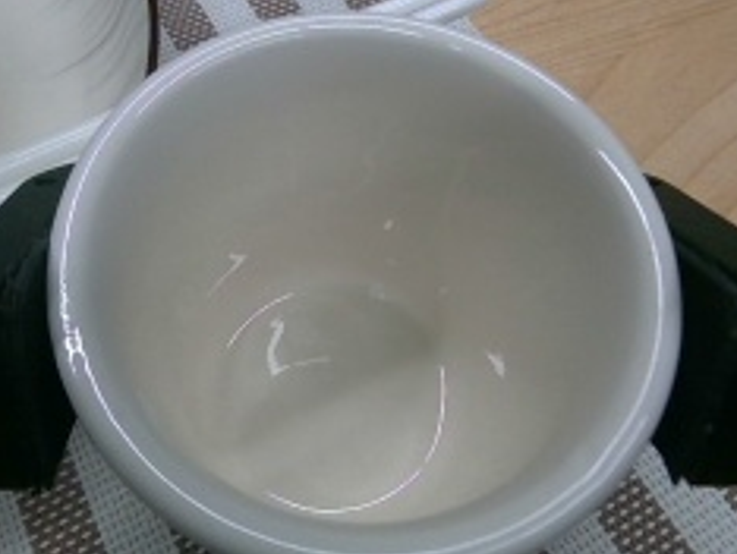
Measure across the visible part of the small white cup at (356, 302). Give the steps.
True size ≈ 6.8 cm
Opposite edges: (55, 302), (675, 302)
Size in pixels = 675 - 55 = 620 px
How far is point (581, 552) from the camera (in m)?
0.119
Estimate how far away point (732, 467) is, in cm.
8.0
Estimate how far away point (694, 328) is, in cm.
8.0
